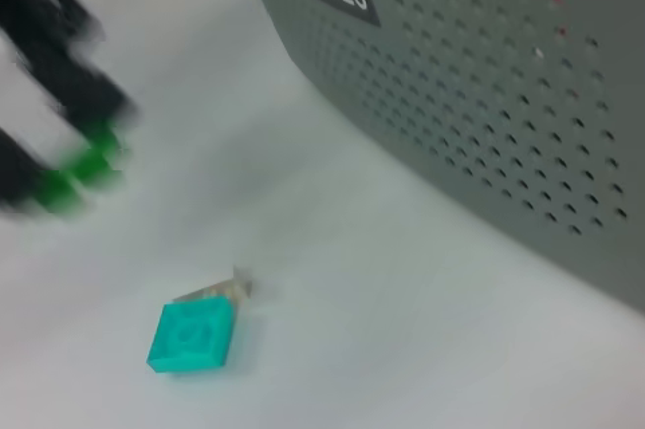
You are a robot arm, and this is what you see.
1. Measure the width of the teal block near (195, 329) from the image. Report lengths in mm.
34 mm or so.
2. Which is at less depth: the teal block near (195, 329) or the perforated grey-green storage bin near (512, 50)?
The perforated grey-green storage bin is closer to the camera.
